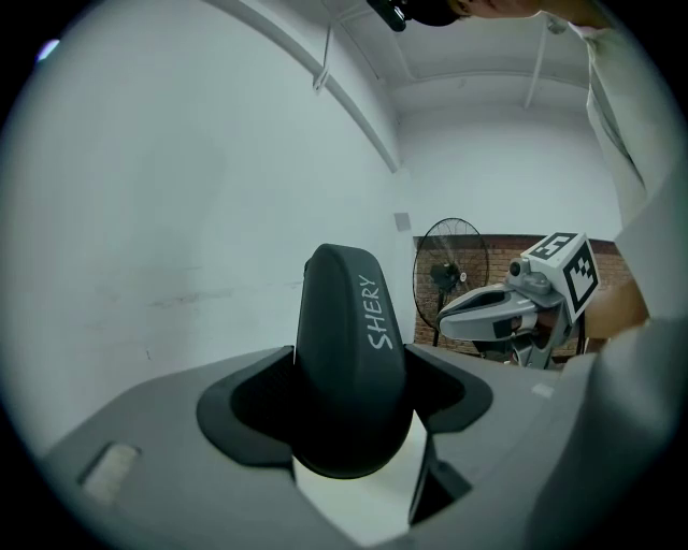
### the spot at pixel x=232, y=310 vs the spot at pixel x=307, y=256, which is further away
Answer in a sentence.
I'd go with the spot at pixel x=307, y=256.

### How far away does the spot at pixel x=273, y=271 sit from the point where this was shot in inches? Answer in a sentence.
It's about 18.6 inches away.

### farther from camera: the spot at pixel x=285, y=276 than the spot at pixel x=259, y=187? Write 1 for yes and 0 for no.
1

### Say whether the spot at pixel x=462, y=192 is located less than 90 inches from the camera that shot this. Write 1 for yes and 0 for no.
1

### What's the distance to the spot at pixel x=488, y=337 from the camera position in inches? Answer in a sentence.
That's 4.8 inches.

